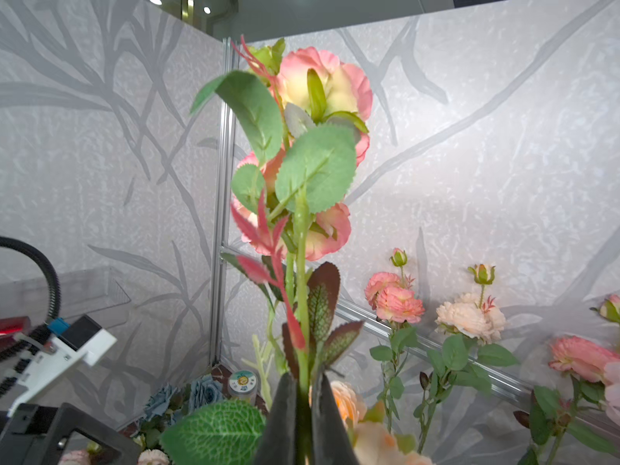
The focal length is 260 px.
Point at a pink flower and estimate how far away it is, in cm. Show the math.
Position in the image: (580, 355)
Endpoints: (579, 374), (590, 341)
Size in pixels = √((590 − 579)² + (374 − 341)²) = 35 px
True size ≈ 4.5 cm
Distance from the camera = focal length × true size / size in pixels = 260 × 4.5 / 35 = 33.4 cm
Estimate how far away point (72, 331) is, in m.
0.281
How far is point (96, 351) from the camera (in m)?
0.284
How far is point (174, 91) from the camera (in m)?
0.637
